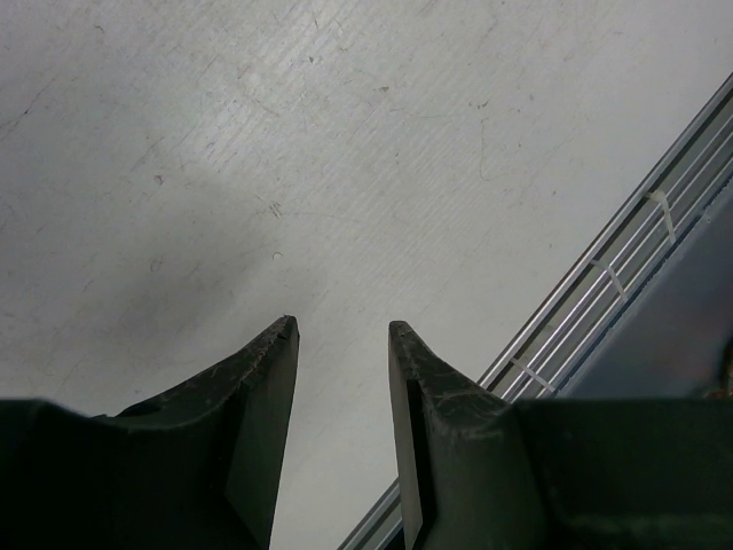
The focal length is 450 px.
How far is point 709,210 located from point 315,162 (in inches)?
15.42

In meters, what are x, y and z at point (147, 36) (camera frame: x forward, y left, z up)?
(0.136, 0.064, 0.074)

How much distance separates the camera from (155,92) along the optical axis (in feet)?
0.470

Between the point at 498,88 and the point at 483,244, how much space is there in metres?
0.084

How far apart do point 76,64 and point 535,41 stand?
19.5cm

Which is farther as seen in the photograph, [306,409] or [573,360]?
[573,360]

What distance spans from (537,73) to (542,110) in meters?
0.020

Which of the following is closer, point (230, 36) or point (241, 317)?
point (230, 36)

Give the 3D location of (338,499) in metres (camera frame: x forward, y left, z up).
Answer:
(0.291, 0.013, -0.143)

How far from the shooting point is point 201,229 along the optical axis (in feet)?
0.557

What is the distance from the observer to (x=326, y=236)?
0.201 metres

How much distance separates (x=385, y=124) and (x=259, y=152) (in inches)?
2.24

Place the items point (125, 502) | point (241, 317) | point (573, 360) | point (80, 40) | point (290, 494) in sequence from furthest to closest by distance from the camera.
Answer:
point (573, 360) → point (290, 494) → point (241, 317) → point (80, 40) → point (125, 502)

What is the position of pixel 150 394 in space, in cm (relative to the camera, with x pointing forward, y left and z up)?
(18.8, 8.7, -4.8)

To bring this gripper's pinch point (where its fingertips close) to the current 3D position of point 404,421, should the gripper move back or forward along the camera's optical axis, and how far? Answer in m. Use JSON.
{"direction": "back", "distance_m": 0.056}

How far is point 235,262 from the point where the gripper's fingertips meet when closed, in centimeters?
6.0

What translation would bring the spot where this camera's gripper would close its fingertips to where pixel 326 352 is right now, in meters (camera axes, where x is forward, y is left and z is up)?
(0.081, 0.010, -0.020)

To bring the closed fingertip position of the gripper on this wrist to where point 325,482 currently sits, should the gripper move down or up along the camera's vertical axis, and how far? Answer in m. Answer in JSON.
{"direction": "down", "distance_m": 0.109}

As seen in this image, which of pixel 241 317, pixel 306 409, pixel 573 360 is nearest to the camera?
pixel 241 317

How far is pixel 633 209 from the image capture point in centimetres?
35.0

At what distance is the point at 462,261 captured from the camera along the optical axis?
25.4cm

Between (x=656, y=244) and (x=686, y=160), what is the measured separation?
0.231 feet

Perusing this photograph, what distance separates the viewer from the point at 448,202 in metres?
0.229

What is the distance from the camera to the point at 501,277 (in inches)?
11.00

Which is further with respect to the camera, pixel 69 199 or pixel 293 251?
pixel 293 251

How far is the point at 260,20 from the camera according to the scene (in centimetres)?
15.0

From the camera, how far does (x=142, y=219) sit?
0.158 metres
